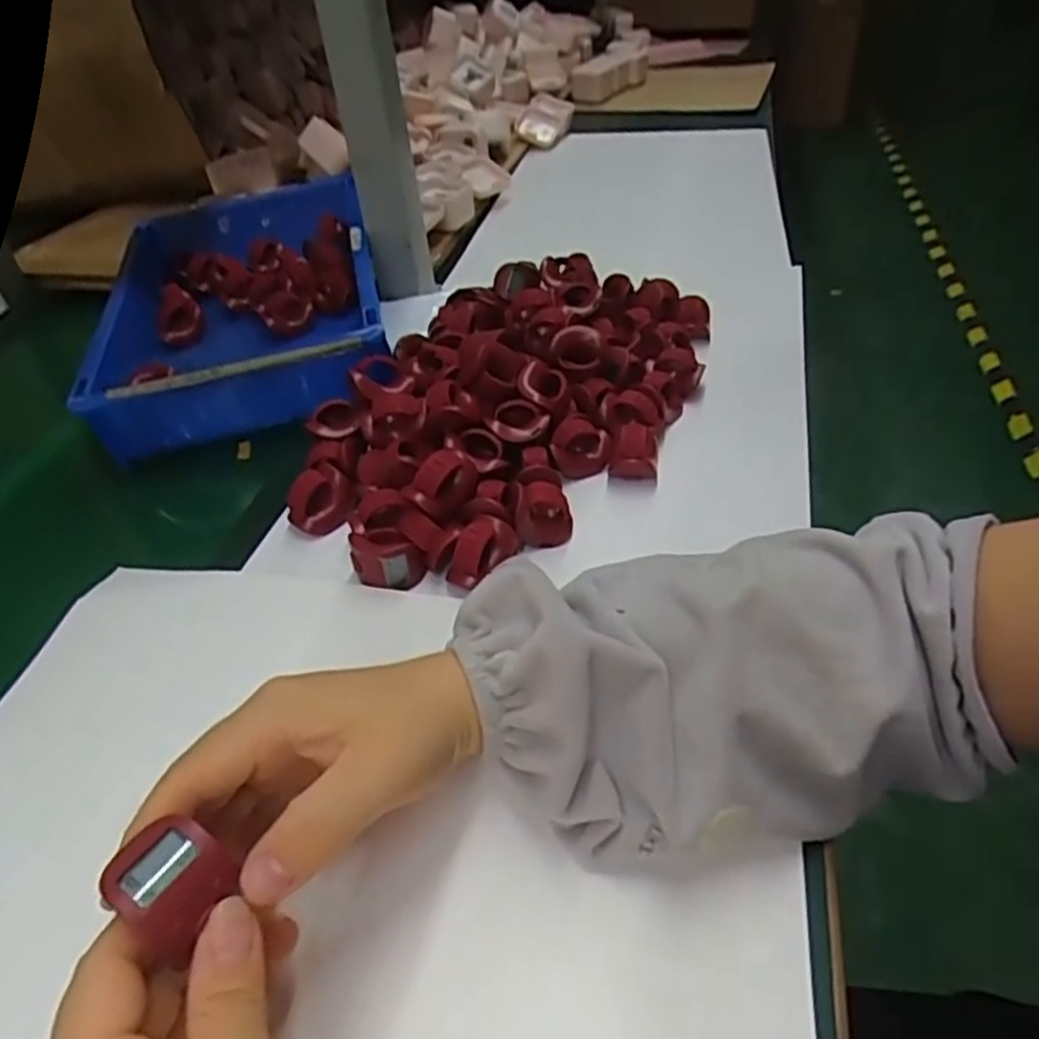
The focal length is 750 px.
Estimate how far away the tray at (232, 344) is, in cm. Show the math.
Edges: (66, 399), (381, 320)
Real span ≈ 27.3 cm
Span in pixels = √((381 - 66)² + (399 - 320)²) = 325 px
Distance from the camera = focal length × real span / span in pixels = 750 × 27.3 / 325 = 63.0 cm
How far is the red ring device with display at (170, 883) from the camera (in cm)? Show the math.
Edges: (232, 851), (147, 957)
Real span ≈ 4.2 cm
Span in pixels = √((232 - 147)² + (957 - 851)²) = 136 px
Distance from the camera = focal length × real span / span in pixels = 750 × 4.2 / 136 = 23.2 cm
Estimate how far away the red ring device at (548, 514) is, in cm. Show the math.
Edges: (543, 480), (543, 548)
Real span ≈ 3.8 cm
Span in pixels = 548 - 480 = 68 px
Distance from the camera = focal length × real span / span in pixels = 750 × 3.8 / 68 = 41.9 cm
